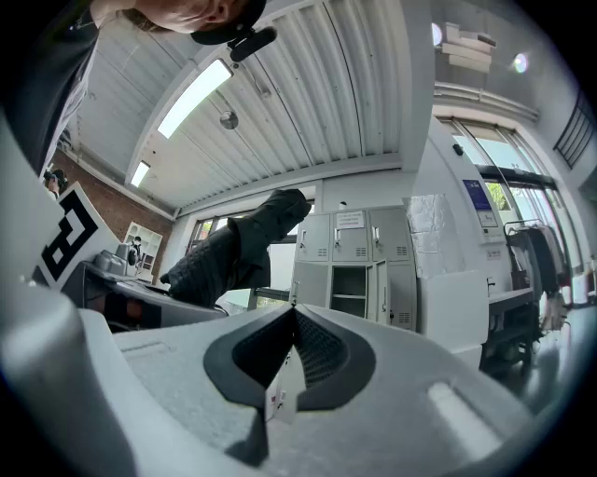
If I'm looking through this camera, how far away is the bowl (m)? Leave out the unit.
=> no bowl visible
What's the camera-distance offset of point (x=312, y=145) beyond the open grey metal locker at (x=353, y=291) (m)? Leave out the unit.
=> 0.4
